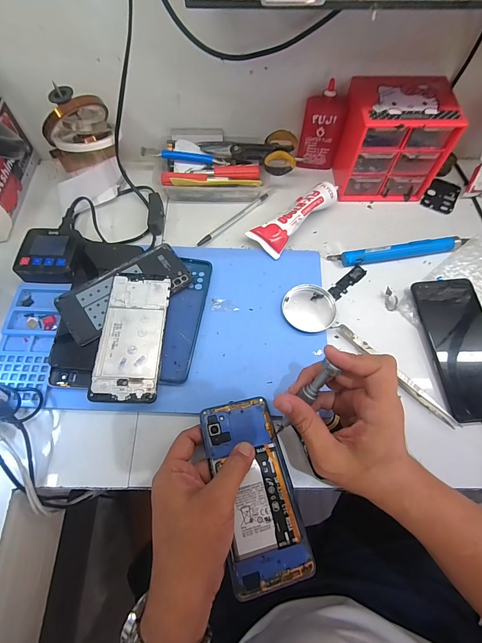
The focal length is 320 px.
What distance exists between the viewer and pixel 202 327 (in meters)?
0.388

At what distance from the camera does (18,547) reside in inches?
12.67

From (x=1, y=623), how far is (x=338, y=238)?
22.14 inches

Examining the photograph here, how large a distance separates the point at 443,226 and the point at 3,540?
0.645 m

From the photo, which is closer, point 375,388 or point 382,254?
point 375,388

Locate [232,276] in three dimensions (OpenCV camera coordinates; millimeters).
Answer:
(-11, -59, 421)

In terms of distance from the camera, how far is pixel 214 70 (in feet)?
1.404

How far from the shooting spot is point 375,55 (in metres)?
0.416

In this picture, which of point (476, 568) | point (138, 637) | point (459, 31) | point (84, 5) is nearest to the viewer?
point (138, 637)

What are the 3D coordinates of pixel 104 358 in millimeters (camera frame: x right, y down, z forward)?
(-150, 40, 353)

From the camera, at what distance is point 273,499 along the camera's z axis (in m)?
0.297

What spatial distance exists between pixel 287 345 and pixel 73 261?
282mm

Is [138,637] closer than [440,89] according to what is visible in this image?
Yes

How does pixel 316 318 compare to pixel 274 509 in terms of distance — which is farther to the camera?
pixel 316 318

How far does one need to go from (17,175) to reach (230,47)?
1.134 ft

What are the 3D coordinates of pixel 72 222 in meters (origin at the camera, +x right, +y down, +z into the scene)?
(-0.238, -0.140, 0.454)

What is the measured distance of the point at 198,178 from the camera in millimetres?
468

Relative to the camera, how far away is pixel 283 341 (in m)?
0.378

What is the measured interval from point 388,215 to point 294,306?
22.3 cm

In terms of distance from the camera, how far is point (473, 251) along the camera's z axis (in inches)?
16.94

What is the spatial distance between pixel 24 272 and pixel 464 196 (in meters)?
0.619

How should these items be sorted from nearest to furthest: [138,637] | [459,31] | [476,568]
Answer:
[138,637], [476,568], [459,31]

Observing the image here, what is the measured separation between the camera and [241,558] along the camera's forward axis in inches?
10.78
